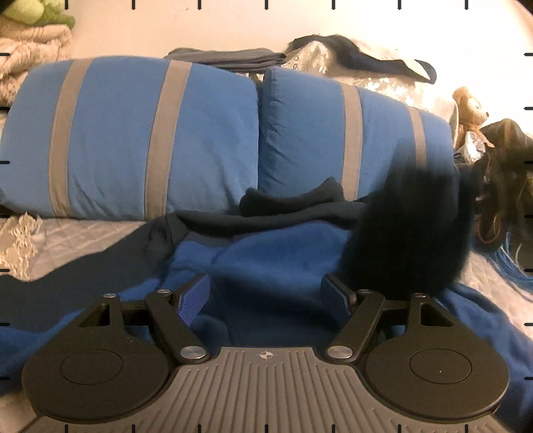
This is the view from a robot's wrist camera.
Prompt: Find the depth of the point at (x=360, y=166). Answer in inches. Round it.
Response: 20 inches.

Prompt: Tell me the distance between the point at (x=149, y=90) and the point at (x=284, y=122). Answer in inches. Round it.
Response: 10 inches.

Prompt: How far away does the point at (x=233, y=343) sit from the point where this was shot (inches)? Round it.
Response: 8 inches.

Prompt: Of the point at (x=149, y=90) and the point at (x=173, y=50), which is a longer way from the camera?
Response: The point at (x=173, y=50).

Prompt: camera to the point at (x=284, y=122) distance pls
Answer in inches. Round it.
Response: 18 inches.

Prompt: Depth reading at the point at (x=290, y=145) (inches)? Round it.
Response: 18 inches.

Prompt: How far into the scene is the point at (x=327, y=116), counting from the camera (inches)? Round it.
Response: 18 inches.

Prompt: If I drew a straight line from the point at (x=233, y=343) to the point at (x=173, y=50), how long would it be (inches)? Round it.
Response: 30 inches.

